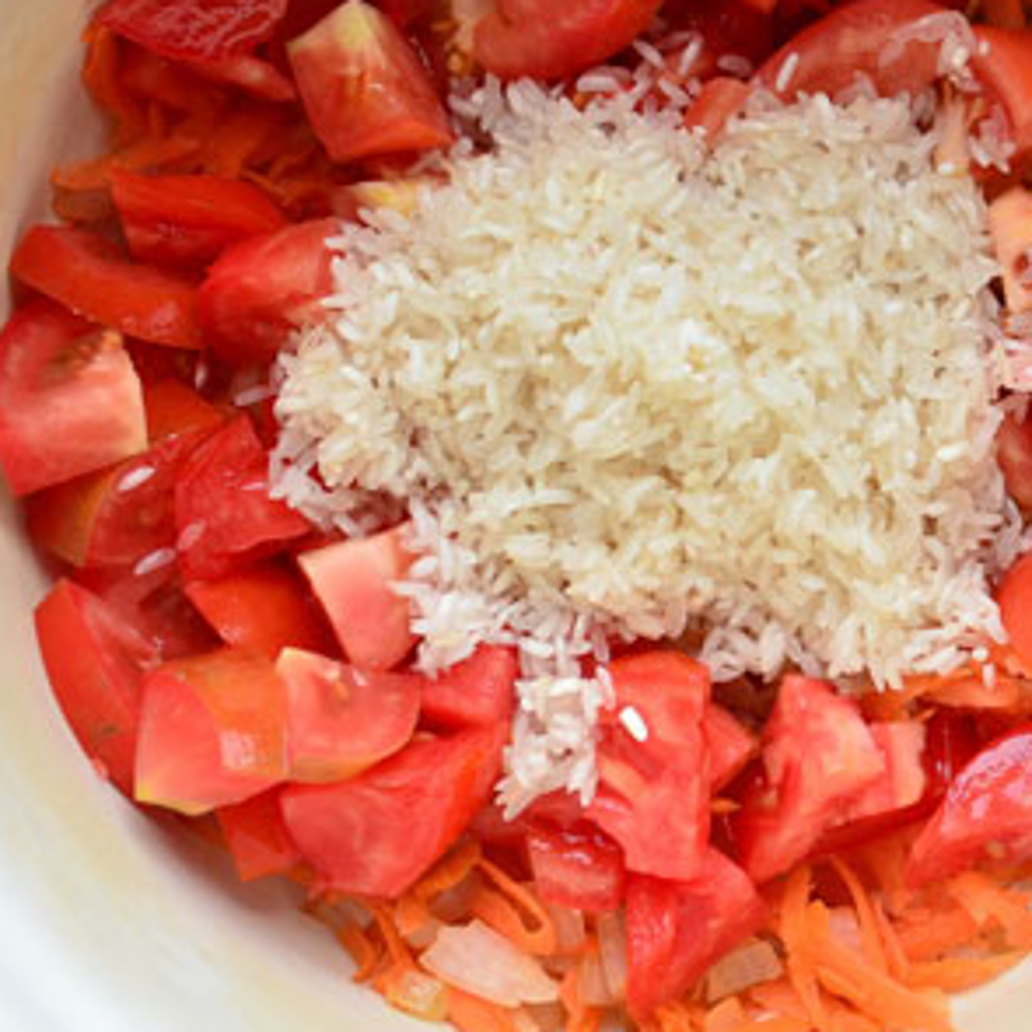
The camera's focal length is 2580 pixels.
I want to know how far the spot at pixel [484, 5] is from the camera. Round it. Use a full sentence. The camera depth at the spot at pixel [484, 5] is 33 centimeters.
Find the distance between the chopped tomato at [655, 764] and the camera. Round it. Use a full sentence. In this image, the depth of the chopped tomato at [655, 764] is roughly 31 centimeters.
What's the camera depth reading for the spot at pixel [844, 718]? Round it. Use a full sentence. Along the camera's viewing axis, the spot at pixel [844, 718] is 32 centimeters out.
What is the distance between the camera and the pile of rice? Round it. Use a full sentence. The distance from the camera to the pile of rice comes out to 31 centimeters.
